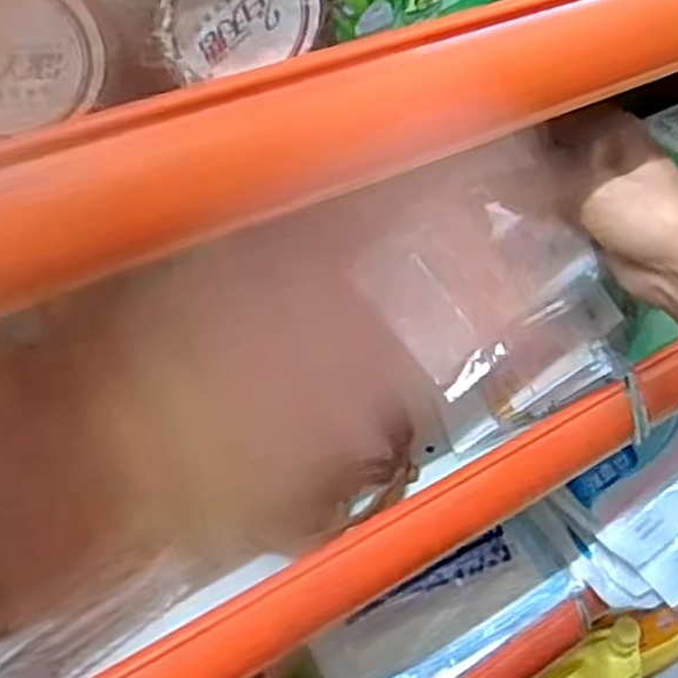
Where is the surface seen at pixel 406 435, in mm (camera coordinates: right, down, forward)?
(42, 58, 502)

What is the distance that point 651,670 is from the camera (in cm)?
98.6

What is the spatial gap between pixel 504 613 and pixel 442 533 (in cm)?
23.5

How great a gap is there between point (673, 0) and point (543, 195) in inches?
4.16

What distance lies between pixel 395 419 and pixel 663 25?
0.28 meters

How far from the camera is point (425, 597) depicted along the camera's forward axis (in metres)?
0.69

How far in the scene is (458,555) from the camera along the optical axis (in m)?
0.71

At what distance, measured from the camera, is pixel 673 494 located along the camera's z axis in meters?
0.70

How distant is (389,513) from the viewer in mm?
482

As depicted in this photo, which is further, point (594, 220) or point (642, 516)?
point (642, 516)

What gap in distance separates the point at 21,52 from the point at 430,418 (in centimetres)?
34.7

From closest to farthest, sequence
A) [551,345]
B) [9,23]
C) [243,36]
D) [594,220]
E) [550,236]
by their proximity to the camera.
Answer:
[9,23]
[243,36]
[594,220]
[550,236]
[551,345]

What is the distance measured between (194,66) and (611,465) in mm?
602

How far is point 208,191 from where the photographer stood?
0.27 meters

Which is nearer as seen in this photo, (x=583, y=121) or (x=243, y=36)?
(x=243, y=36)

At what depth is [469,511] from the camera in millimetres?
491

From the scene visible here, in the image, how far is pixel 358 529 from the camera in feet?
1.57

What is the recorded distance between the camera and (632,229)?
336 mm

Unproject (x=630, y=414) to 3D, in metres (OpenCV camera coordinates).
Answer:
(0.185, 0.048, 0.504)

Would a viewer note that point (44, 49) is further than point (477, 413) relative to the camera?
No

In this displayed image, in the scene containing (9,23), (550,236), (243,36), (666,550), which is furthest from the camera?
(666,550)

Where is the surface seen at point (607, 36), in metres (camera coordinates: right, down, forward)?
(0.109, -0.123, 0.311)
